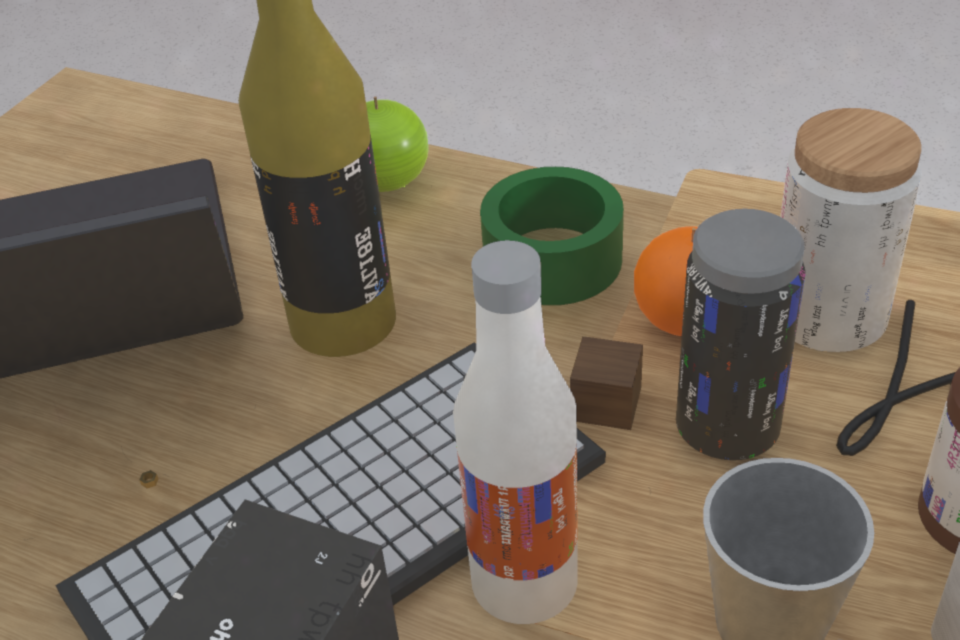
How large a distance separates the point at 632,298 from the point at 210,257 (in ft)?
0.970

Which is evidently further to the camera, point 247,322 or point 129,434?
point 247,322

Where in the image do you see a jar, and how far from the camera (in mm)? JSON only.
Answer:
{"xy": [738, 332], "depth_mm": 657}

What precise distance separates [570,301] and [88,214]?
39.0cm

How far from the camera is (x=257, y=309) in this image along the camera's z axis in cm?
86.7

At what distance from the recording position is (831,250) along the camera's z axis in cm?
73.7

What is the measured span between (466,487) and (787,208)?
0.292 metres

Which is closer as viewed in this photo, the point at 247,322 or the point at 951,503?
the point at 951,503

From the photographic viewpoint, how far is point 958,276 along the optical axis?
2.777 feet

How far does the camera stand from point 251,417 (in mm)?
787

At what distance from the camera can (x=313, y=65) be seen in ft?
2.274

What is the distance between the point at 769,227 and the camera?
66.0 cm

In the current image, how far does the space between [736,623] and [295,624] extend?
0.244m

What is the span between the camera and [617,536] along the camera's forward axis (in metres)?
0.697

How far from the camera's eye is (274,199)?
0.744 meters

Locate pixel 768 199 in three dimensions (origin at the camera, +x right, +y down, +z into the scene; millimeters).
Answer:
(222, -93, 925)

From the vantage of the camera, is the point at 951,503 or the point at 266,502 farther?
the point at 266,502

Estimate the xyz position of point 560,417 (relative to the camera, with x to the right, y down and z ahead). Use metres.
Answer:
(0.038, 0.046, 0.568)
